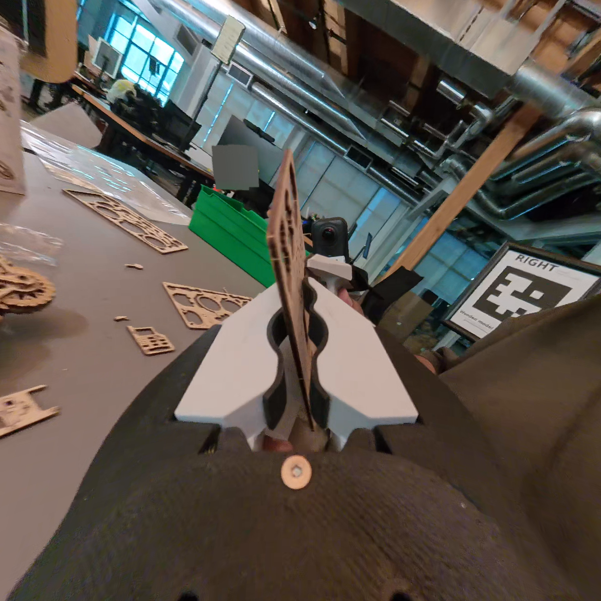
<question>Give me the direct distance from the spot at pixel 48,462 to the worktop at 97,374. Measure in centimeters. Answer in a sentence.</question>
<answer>Measured point to point, the spot at pixel 48,462 and the worktop at 97,374 are 6 centimeters apart.</answer>
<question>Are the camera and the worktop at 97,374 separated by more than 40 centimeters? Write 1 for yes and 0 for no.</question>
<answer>0</answer>
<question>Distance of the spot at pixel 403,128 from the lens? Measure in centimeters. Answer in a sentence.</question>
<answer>The depth of the spot at pixel 403,128 is 402 centimeters.</answer>
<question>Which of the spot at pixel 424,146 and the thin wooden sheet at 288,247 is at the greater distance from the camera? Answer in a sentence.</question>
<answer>Of the spot at pixel 424,146 and the thin wooden sheet at 288,247, the one sitting further away is the spot at pixel 424,146.</answer>
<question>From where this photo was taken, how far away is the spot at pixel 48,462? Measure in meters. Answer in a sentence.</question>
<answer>The camera sees the spot at pixel 48,462 at a depth of 0.13 meters.</answer>
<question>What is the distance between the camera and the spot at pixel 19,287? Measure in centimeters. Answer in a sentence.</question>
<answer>Measured from the camera, the spot at pixel 19,287 is 16 centimeters away.</answer>
